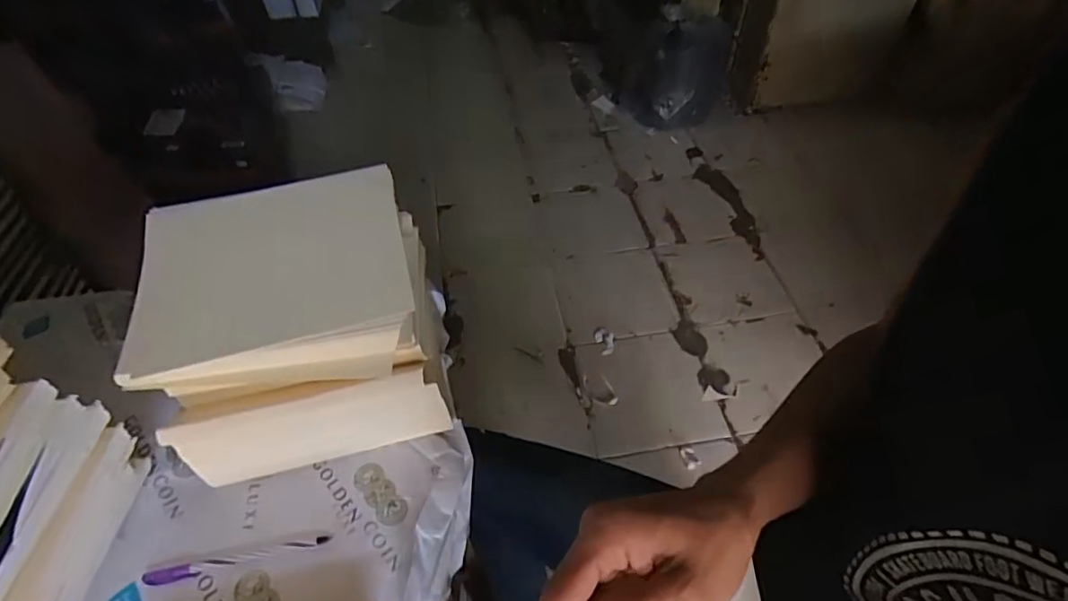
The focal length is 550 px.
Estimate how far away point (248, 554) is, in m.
0.44
